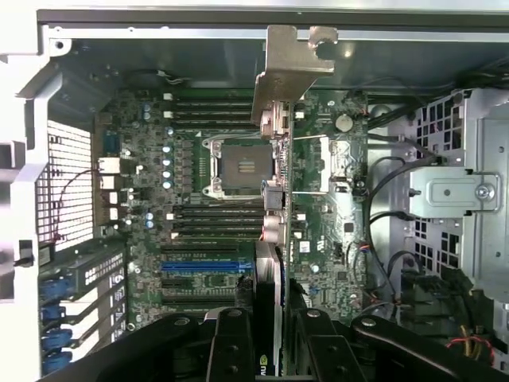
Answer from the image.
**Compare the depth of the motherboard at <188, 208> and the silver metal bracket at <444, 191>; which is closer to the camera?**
That would be the silver metal bracket.

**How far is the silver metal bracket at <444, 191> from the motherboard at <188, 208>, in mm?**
My estimate is 268 millimeters.

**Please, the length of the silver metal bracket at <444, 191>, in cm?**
8.8 centimeters, roughly.

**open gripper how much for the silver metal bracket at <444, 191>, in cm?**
Best guess: 4.8 centimeters.

